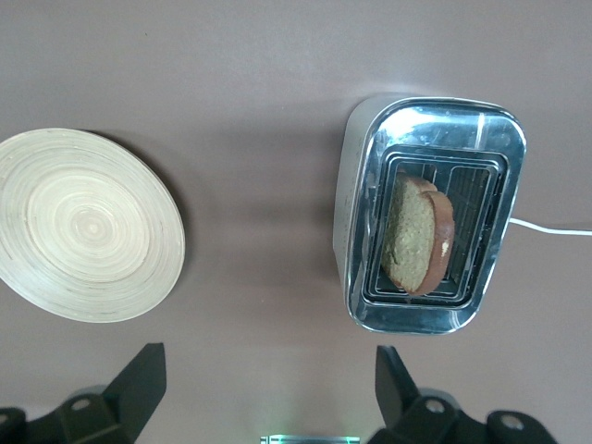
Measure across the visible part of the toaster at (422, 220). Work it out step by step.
True size ≈ 24.6 cm
Opposite edges: (406, 332), (441, 98)
Size in the image = sqrt((441 - 406)^2 + (332 - 98)^2) = 237 px
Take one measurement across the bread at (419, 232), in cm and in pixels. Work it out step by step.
True size ≈ 10.7 cm
Opposite edges: (408, 292), (429, 181)
Size in the image = sqrt((429 - 408)^2 + (292 - 181)^2) = 113 px
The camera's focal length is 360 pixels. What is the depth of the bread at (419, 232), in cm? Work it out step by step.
Depth = focal length * true size / size in the image = 360 * 10.7 / 113 = 34.1 cm
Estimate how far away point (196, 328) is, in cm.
61.6
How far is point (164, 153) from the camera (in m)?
0.513
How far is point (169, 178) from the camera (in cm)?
52.6
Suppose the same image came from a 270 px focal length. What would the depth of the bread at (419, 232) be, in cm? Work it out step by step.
Depth = focal length * true size / size in the image = 270 * 10.7 / 113 = 25.6 cm
